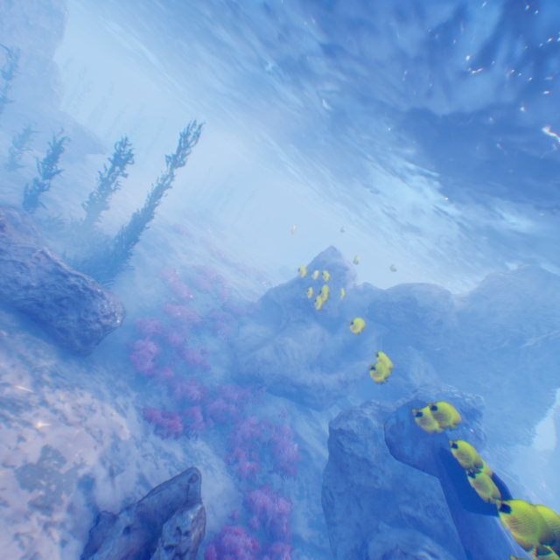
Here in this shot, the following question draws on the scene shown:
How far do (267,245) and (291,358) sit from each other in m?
52.8

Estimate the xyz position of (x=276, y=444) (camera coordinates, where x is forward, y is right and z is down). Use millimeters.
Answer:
(12133, -133, 7147)

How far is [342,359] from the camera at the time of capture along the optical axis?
631 inches

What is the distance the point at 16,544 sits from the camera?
4.29 meters

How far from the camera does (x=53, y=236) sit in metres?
13.2

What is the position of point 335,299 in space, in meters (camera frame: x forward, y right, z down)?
(16.38, 3.25, 1.15)

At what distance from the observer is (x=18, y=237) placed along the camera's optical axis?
962 cm

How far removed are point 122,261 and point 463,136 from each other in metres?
16.1

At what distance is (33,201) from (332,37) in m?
14.3

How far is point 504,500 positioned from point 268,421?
9988mm

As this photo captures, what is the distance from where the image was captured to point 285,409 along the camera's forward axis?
536 inches

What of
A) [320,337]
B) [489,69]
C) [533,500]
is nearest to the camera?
[489,69]

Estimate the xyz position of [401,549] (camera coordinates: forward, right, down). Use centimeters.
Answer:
(753, 326, 726)

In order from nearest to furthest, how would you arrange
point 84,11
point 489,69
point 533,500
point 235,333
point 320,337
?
point 489,69 → point 320,337 → point 235,333 → point 533,500 → point 84,11

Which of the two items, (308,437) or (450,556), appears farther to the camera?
(308,437)

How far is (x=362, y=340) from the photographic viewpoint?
1664cm

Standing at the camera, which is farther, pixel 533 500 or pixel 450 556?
pixel 533 500

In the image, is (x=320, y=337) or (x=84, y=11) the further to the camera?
(x=84, y=11)

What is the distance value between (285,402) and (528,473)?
25.3 m

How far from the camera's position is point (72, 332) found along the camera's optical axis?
29.2 ft

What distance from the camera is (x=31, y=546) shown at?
447 centimetres

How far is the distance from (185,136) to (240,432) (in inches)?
515

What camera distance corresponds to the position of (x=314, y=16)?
9930 millimetres
